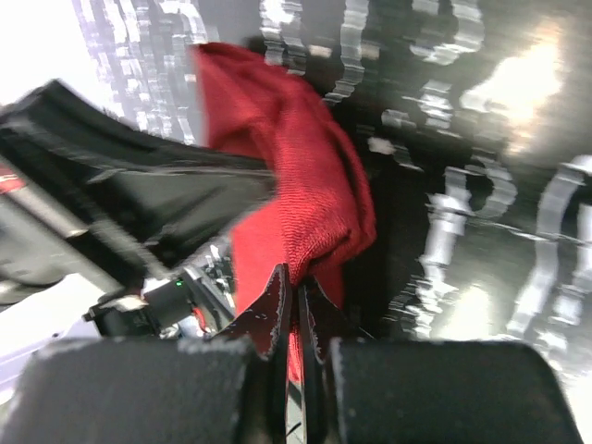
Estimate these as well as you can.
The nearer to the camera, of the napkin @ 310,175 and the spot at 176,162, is the napkin @ 310,175.
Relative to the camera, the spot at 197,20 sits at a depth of 23 centimeters.
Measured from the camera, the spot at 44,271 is 18 centimeters away.
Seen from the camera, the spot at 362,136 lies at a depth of 15 centimeters.
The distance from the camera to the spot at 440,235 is 14 centimeters.
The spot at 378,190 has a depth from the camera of 16 centimeters.
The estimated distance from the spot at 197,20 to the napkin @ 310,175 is 17 centimeters.
